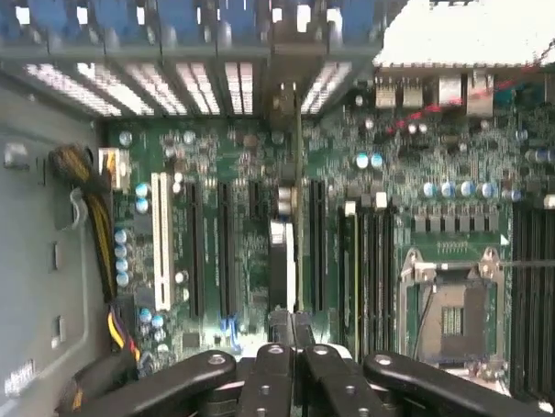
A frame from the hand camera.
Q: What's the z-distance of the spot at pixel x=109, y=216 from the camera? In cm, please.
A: about 22.7 centimetres
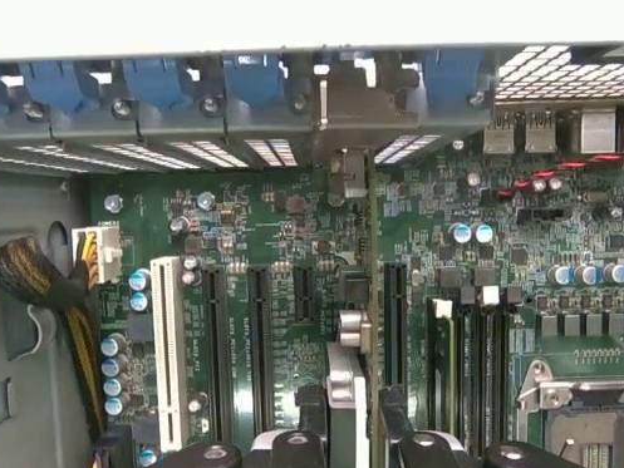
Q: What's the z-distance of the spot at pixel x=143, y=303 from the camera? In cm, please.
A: about 21.9 centimetres
